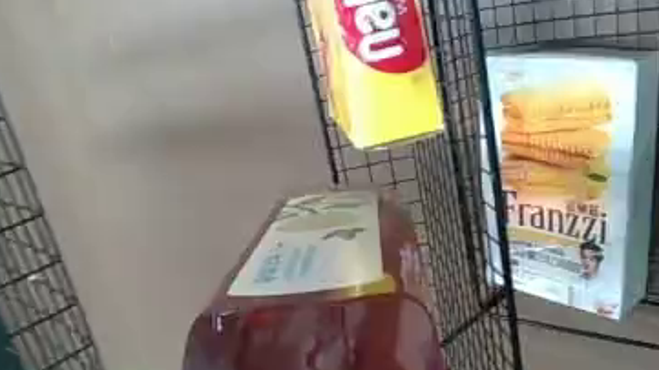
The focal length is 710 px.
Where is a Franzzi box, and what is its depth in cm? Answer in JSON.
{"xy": [574, 115], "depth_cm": 40.0}
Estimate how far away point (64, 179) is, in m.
1.031
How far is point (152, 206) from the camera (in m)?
0.881
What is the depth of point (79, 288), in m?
1.166
